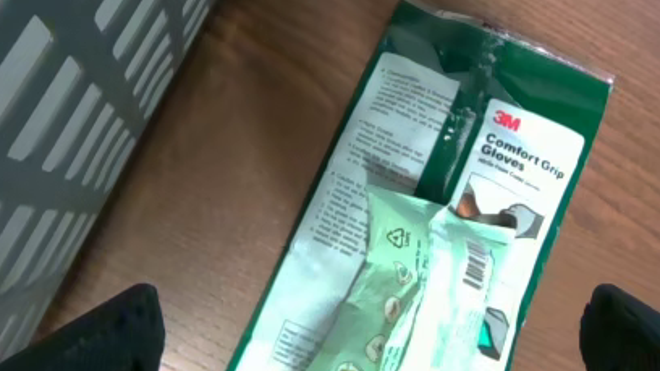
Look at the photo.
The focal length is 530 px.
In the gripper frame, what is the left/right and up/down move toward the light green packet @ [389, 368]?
Shift 9 mm to the right and 125 mm down.
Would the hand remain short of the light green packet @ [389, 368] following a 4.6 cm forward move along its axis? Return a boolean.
true
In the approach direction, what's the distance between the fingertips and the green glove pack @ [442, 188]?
It's 173 mm.
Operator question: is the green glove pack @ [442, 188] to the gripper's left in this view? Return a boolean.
false
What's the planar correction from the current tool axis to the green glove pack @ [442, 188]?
In the tool frame, pointing the fingers straight at the green glove pack @ [442, 188] calls for a shift of 40 mm to the right and 84 mm down.
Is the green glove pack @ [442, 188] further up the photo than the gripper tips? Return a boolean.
True.
